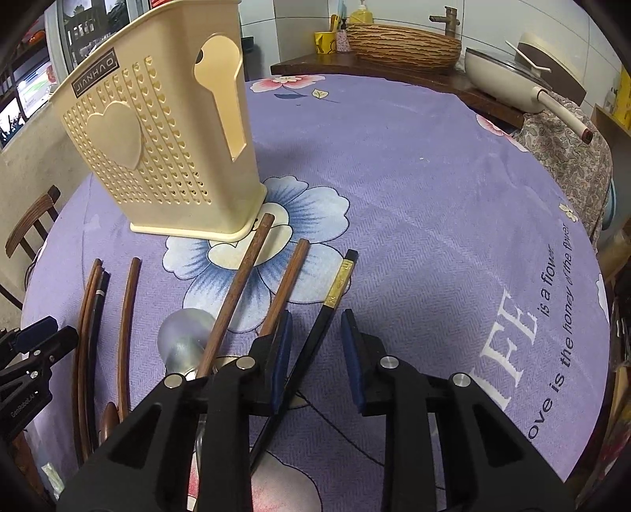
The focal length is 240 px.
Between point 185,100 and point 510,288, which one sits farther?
point 510,288

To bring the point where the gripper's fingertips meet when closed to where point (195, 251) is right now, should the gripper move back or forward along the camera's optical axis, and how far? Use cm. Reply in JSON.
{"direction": "forward", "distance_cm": 3.3}

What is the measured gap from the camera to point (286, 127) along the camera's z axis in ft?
0.872

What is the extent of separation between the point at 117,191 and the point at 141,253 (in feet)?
0.185

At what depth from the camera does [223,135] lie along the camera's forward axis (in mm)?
115

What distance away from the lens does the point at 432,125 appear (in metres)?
0.258

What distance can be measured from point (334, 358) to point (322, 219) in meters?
0.095

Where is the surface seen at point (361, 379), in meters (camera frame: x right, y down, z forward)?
(0.015, 0.040, 0.069)

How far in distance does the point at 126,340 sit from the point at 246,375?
118mm

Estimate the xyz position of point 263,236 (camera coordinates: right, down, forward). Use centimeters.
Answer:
(-3.2, -1.1, 14.9)

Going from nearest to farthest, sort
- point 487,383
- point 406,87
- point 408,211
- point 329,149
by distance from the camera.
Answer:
point 487,383, point 408,211, point 329,149, point 406,87

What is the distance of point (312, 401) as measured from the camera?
4.07 inches

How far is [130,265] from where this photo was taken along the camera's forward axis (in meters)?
0.159

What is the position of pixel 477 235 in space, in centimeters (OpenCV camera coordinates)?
(12.0, -1.4, 15.1)

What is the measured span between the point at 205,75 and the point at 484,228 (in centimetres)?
22.8

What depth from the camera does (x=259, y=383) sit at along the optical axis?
0.068 m

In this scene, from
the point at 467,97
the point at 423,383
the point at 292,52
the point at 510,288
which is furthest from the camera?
the point at 292,52

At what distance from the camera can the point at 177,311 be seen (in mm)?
135

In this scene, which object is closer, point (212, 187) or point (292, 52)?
point (212, 187)

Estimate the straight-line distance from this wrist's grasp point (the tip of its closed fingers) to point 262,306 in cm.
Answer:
3.3

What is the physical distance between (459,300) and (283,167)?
18.1 centimetres

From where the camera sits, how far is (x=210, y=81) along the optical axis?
0.116 meters

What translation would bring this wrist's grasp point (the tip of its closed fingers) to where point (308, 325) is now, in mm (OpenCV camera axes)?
(-4, 2, -2)

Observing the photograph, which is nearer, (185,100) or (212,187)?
(185,100)

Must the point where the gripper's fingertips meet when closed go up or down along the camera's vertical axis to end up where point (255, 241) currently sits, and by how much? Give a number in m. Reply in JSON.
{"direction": "up", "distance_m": 0.044}

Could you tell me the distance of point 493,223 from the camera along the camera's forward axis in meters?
0.157

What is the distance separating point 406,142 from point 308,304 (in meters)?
0.203
